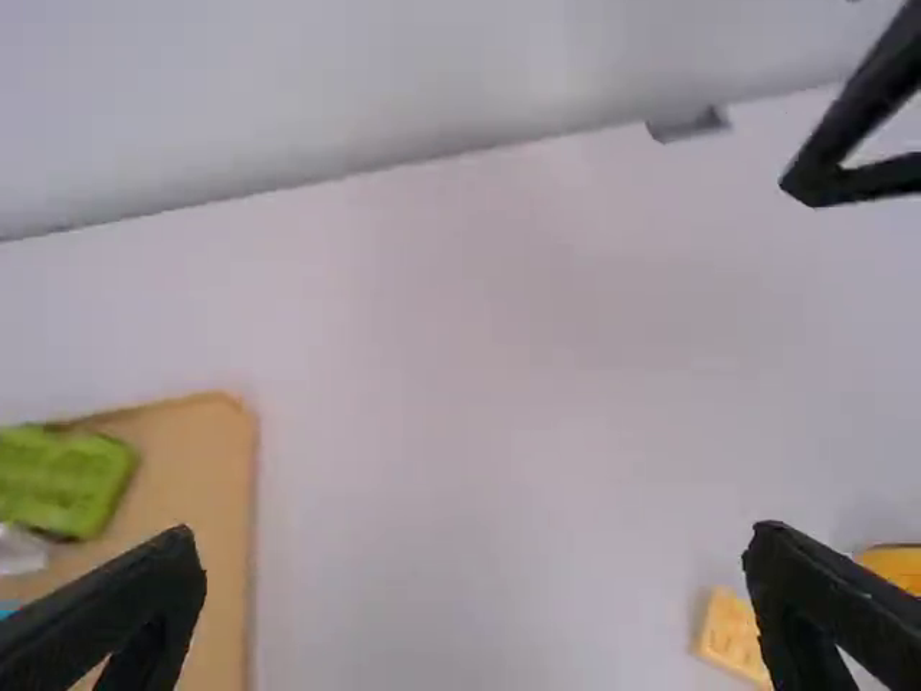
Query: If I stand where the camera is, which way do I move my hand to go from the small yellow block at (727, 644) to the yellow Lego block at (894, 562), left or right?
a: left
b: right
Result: b: right
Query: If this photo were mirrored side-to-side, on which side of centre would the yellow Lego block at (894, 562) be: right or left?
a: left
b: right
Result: a: left
